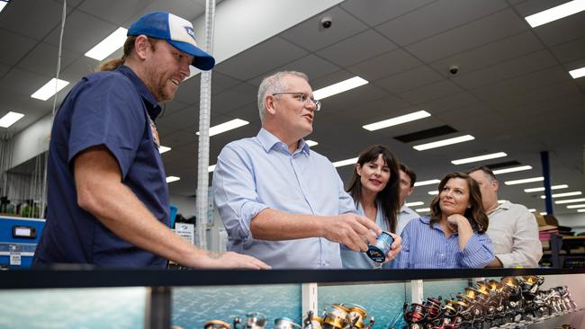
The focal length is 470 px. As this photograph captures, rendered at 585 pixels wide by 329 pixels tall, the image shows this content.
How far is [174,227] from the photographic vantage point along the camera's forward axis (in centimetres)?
391

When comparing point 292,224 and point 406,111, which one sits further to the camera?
point 406,111

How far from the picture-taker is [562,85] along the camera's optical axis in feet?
21.9

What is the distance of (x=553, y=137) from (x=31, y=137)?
10498 mm

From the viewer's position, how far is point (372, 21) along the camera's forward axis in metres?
4.82

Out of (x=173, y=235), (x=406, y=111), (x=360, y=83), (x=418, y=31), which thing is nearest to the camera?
(x=173, y=235)

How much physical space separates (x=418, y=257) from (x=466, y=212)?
1.57 feet

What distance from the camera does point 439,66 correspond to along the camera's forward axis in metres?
5.93

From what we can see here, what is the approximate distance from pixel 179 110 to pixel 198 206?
5365 millimetres

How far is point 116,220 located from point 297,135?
1.09 m

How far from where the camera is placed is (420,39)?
521 centimetres

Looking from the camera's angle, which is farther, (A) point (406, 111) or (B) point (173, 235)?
(A) point (406, 111)

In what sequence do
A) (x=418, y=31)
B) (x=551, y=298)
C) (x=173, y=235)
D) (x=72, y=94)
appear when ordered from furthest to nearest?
(x=418, y=31)
(x=551, y=298)
(x=72, y=94)
(x=173, y=235)

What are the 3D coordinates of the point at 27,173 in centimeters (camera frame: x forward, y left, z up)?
(1116, 635, -20)

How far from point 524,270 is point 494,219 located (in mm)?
1415

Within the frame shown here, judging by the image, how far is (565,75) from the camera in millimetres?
6312

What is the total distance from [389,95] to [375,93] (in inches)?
10.0

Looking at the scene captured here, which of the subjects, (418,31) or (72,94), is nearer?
(72,94)

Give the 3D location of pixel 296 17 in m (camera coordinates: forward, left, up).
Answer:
(4.80, -0.04, 1.51)

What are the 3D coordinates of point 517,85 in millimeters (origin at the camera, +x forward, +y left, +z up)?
(6648, -3204, 1124)

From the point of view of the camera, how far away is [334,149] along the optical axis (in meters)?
10.0

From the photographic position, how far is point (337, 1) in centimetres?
444

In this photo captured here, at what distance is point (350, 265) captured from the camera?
2455 mm
